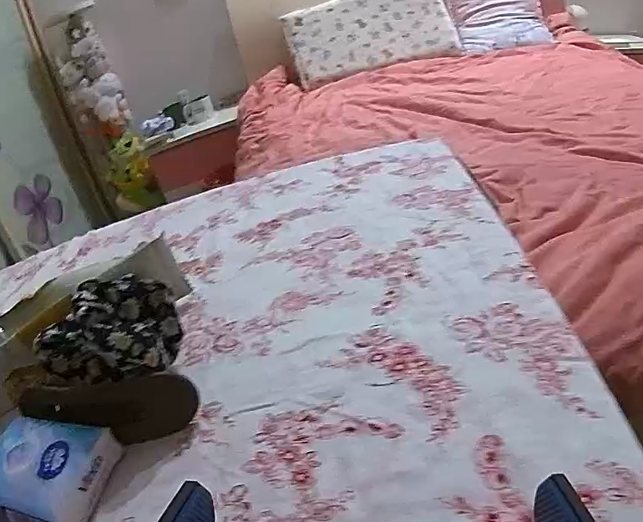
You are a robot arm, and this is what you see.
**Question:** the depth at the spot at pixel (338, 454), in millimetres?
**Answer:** 184 millimetres

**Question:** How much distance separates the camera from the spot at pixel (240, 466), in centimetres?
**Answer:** 19.2 centimetres

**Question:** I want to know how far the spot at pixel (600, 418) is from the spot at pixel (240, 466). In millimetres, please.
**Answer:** 141 millimetres

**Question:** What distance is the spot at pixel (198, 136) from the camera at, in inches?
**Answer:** 78.1 inches

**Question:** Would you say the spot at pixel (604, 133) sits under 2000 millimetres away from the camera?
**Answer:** yes

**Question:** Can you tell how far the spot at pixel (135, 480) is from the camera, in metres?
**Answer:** 0.197 metres

